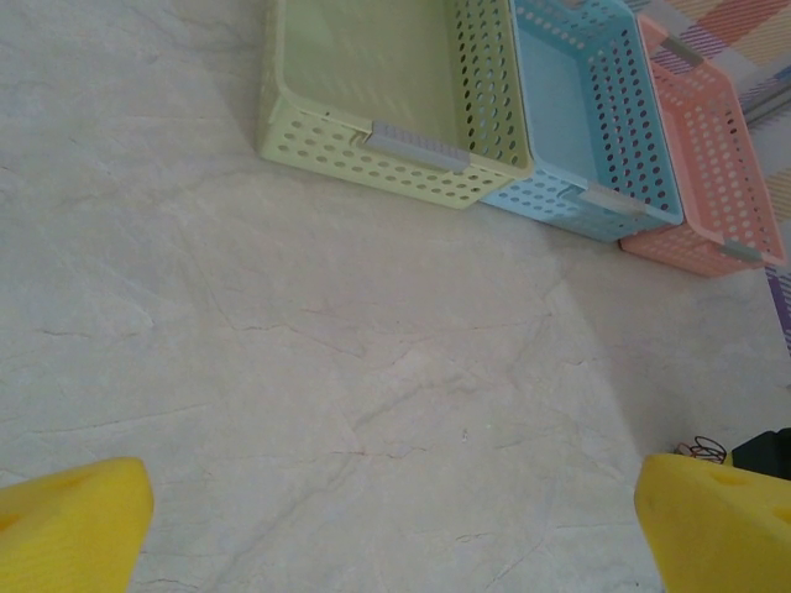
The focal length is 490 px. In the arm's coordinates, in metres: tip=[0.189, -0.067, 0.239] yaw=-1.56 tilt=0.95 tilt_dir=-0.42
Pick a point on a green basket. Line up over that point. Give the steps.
Green basket: at (393, 95)
Where the gripper would land: (193, 487)
Offset right in the picture ≈ 0.128 m
Offset up in the picture ≈ 0.335 m
Picture right, in the arm's axes = (cos(yaw), sin(yaw)) = (cos(-1.56), sin(-1.56)) = (0.011, -1.000)
Picture up, in the arm's axes = (-sin(yaw), cos(yaw)) = (1.000, 0.011)
Move = offset right * picture right + offset up * picture up = 0.128 * (0.011, -1.000) + 0.335 * (1.000, 0.011) = (0.336, -0.124) m
Target = tip + move = (0.189, -0.067) + (0.336, -0.124) = (0.525, -0.191) m
Distance to move = sqrt(0.336^2 + (-0.124)^2) = 0.358 m
Lined up before moving (within 0.02 m)? 0.358 >= 0.02, so no
